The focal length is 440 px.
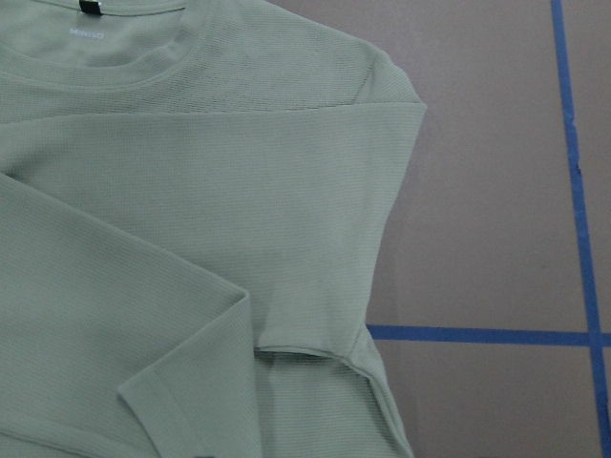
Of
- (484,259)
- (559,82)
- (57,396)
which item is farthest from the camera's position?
(559,82)

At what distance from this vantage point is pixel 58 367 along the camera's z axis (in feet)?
0.933

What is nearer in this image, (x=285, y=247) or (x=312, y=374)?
(x=312, y=374)

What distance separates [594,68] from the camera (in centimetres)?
37.7

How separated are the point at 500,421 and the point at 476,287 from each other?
0.092 metres

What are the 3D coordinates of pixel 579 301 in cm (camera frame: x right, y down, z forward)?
(20.2, 5.4, 32.6)

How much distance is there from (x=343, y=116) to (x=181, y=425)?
0.248 meters

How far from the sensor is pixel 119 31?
1.149ft

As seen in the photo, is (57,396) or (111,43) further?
(111,43)

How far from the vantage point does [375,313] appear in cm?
31.2

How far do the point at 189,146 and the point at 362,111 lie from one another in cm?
13.7

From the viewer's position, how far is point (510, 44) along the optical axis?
1.232ft

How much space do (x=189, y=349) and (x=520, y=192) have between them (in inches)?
10.71

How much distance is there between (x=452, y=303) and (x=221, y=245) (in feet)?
0.561

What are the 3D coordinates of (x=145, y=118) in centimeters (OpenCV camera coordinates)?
(-12.2, -8.2, 33.3)

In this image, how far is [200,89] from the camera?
1.127 ft

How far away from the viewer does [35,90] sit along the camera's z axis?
1.090 ft

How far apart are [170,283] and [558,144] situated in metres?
0.319

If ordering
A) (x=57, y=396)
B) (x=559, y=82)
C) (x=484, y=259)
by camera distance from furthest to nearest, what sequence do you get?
(x=559, y=82)
(x=484, y=259)
(x=57, y=396)

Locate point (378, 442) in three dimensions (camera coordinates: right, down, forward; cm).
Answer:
(4.7, 14.1, 29.0)

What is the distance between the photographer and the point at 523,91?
1.199ft

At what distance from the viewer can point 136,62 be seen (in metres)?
0.345

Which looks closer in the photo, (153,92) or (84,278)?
(84,278)
